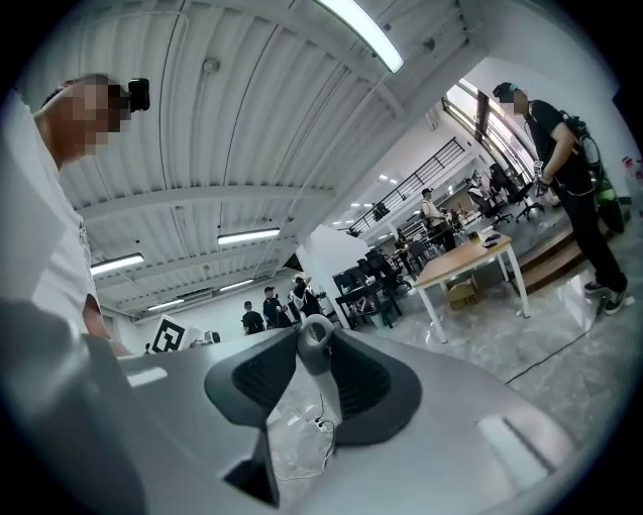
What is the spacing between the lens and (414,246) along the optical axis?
387.9 centimetres

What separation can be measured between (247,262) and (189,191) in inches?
126.69

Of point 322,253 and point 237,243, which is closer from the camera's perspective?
point 237,243

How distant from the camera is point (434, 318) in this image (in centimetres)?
136.2

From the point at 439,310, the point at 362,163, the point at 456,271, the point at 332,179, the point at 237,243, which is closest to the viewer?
the point at 456,271

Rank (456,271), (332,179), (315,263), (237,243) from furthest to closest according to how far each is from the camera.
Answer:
(315,263), (237,243), (332,179), (456,271)

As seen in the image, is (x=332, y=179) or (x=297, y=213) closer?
(x=332, y=179)

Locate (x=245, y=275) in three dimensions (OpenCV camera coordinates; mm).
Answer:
(-2516, 599, 4751)

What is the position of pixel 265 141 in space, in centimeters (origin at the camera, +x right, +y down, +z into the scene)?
(-62.3, -131.1, 141.8)

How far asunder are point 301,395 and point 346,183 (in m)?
3.475

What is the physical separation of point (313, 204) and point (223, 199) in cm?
191.4

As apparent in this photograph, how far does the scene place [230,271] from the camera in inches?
172.13

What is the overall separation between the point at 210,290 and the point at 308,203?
174.79 inches

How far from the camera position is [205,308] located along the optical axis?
172.03 inches

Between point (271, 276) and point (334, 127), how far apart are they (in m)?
5.251

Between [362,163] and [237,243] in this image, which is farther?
[237,243]

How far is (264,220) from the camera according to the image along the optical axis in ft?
9.444

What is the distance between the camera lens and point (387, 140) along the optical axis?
1938 millimetres

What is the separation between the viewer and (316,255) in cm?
414.3

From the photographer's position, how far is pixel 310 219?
11.830 ft

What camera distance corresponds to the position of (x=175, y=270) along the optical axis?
7.973ft

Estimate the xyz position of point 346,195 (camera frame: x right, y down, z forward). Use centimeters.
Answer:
(52.0, -126.8, 296.9)

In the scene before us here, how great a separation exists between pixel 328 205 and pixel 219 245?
247.1cm
